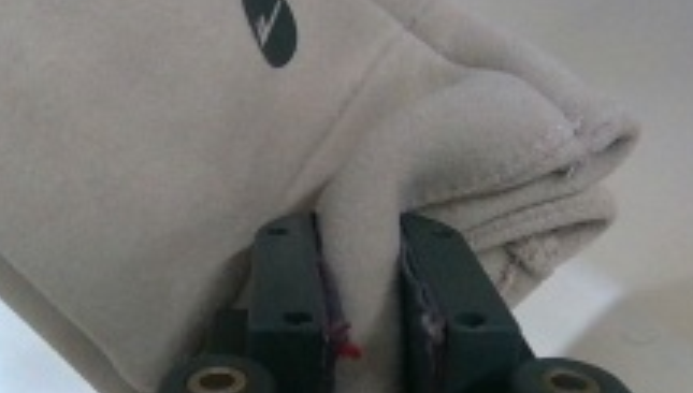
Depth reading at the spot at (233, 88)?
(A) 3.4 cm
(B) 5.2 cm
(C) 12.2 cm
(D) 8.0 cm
C

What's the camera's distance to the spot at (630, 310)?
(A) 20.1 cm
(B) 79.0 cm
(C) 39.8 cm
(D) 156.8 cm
A

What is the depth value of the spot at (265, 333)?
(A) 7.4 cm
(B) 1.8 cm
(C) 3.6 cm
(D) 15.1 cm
A

